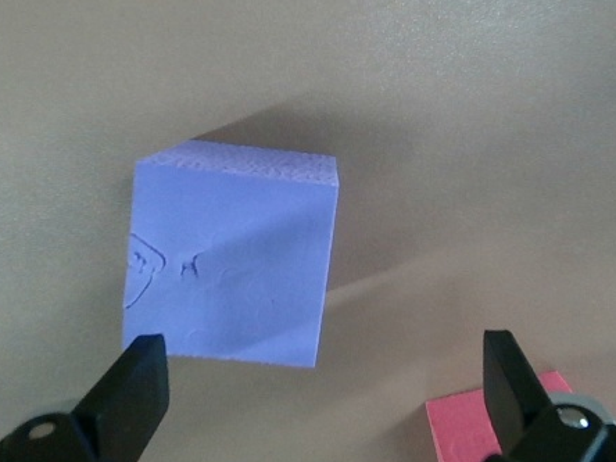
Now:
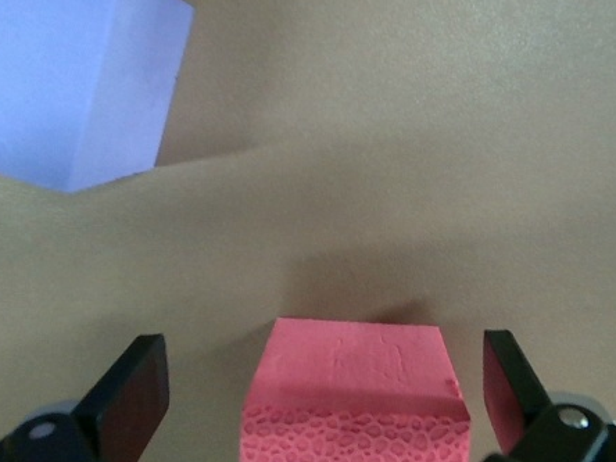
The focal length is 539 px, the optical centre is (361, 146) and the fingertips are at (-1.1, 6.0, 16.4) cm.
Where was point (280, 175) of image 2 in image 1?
[421, 282]
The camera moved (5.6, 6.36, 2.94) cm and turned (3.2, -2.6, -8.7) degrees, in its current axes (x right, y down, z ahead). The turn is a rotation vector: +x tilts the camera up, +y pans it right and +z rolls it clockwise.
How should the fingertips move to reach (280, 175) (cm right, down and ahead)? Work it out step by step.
Match in image 1: (421, 282)
Lens distortion: small
Without the rotation = (421, 282) rotated by (-3.2, 2.6, 8.7) degrees = (423, 325)
Disparity in y = 325 − 175 = 150 px
Pixels from centre = 325 − 146 = 179 px
Depth = (focal length × move down − pixels from centre × move ahead) / disparity = (539 × 6.36 − 179 × 2.94) / 150 = (3428.04 − 526.26) / 150 = 2901.78 / 150 = 19.3 cm
Right of the camera = (x − centre x) × depth / focal length = (280 − 361) × 19.3 / 539 = -2.9 cm
Down from the camera = (y − centre y) × depth / focal length = (175 − 146) × 19.3 / 539 = 1.0 cm
From the fingertips = (right, down, depth) − fingertips = (-2.9, 1.0, 19.3) − (-1.1, 6.0, 16.4) = (-1.8, -5.0, 2.9) cm
Between the fingers? no
